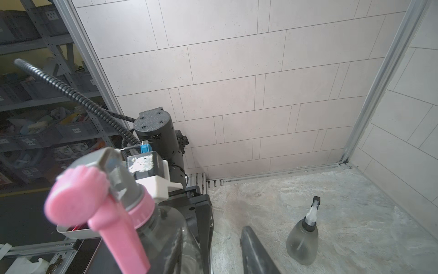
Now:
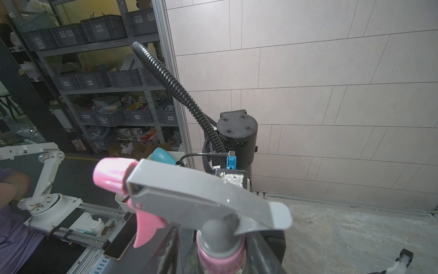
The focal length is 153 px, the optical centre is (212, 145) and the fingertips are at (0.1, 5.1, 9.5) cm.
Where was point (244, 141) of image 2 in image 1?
[159, 133]
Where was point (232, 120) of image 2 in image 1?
[148, 117]
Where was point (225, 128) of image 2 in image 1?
[141, 125]
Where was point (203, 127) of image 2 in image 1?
[114, 127]
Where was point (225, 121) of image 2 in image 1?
[142, 119]
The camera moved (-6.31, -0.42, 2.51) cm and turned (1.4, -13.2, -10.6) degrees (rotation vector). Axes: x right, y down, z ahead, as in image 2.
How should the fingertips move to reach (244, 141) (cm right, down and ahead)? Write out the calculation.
Same point in image 1: (159, 133)
Lens distortion: small
Corrected for the turn = (159, 133) rotated by (-1.4, 13.2, 10.6) degrees = (199, 131)
Parallax in x = 199 - 244 = -45 px
Pixels from centre = 199 - 212 = -13 px
Depth = (focal length * move right - pixels from centre * move ahead) / parallax = (153 * (-6.31) - (-13) * 2.51) / (-45) = (-965.43 - (-32.63)) / (-45) = -932.8 / (-45) = 20.7 cm
Right of the camera: about 4.4 cm
Down from the camera: about -0.4 cm
From the fingertips = (right, down, depth) - fingertips = (4.4, -0.4, 20.7) - (0.1, 5.1, 9.5) = (4.3, -5.5, 11.2) cm
Would the fingertips close on that exact spot? no
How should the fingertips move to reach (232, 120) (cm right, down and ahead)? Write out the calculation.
Same point in image 1: (148, 117)
Lens distortion: small
Corrected for the turn = (148, 117) rotated by (-1.4, 13.2, 10.6) degrees = (192, 115)
Parallax in x = 192 - 232 = -40 px
Pixels from centre = 192 - 212 = -20 px
Depth = (focal length * move right - pixels from centre * move ahead) / parallax = (153 * (-6.31) - (-20) * 2.51) / (-40) = (-965.43 - (-50.2)) / (-40) = -915.23 / (-40) = 22.9 cm
Right of the camera: about 3.0 cm
Down from the camera: about -3.5 cm
From the fingertips = (right, down, depth) - fingertips = (3.0, -3.5, 22.9) - (0.1, 5.1, 9.5) = (2.9, -8.6, 13.4) cm
Would the fingertips close on that exact spot? no
